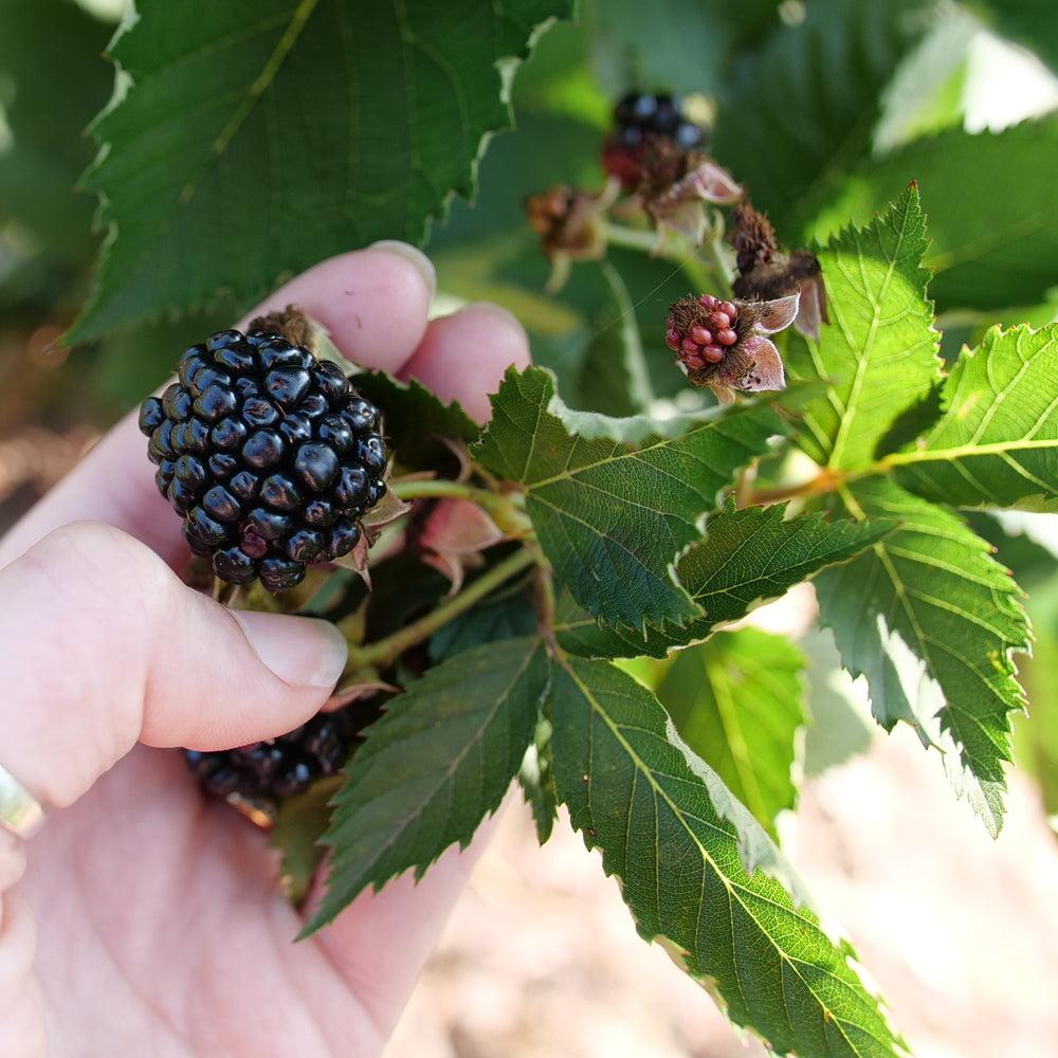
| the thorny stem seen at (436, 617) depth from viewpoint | 187 millimeters |
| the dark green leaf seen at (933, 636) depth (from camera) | 169 millimeters |
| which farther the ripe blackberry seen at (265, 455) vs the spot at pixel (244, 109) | the spot at pixel (244, 109) |
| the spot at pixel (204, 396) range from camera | 158 millimeters |
